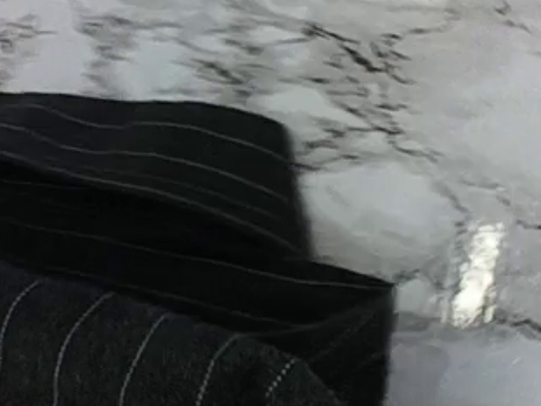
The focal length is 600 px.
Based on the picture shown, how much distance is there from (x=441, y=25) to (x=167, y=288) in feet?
0.350

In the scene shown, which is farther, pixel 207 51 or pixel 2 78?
pixel 2 78

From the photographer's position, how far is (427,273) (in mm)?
147

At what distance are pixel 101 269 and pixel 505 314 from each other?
4.18 inches

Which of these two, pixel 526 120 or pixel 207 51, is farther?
pixel 207 51

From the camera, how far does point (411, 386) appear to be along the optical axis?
0.141 m

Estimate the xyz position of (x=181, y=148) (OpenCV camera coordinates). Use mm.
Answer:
(-25, -15, 163)

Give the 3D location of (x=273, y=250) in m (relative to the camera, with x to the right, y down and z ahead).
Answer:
(0.001, 0.012, 0.150)

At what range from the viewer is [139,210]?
15.7cm

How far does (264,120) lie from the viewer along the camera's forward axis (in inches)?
6.75

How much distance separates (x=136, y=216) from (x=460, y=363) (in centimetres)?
9.2

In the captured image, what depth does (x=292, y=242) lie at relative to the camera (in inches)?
6.02

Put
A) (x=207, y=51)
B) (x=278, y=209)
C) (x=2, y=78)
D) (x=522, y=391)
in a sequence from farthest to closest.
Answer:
(x=2, y=78) → (x=207, y=51) → (x=278, y=209) → (x=522, y=391)

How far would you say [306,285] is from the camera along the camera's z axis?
0.148m

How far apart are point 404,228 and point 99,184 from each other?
0.270ft

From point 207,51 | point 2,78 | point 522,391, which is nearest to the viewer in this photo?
point 522,391

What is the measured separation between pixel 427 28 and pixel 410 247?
0.211 feet

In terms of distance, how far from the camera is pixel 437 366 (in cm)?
14.1

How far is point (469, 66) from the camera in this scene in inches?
6.21

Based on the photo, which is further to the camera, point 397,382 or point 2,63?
point 2,63

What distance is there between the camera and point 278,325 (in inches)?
5.67

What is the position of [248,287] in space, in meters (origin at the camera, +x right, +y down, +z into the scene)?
(-0.005, 0.021, 0.148)

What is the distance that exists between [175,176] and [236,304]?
0.122 feet
